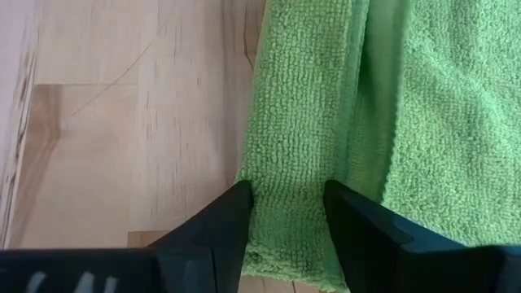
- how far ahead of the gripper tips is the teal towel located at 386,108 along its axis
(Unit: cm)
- Around 1.4 centimeters forward.
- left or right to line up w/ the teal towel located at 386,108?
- Hmm, right.
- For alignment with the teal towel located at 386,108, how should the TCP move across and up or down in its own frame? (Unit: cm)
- It's 4.1 centimeters right and 3.2 centimeters up in the gripper's frame.
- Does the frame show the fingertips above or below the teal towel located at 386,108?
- The fingertips appear below the teal towel located at 386,108 in the frame.
